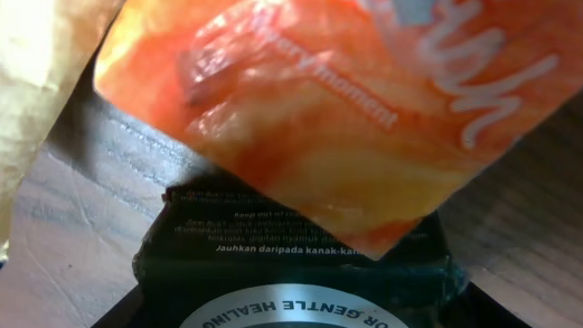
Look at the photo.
How far is the point at (571, 284) from where the picture was taken? Answer: 94 mm
depth of the point at (317, 212) Answer: 55 mm
Is the camera more than 40 mm away from the point at (97, 149)? Answer: Yes
So how far away from us is the point at (501, 281) in this picture? Answer: 96 mm
Where along the depth axis is the point at (168, 140), counting from the camera? Answer: 83 mm
Distance of the point at (168, 140) relative to the point at (263, 307)? Answer: 42 mm
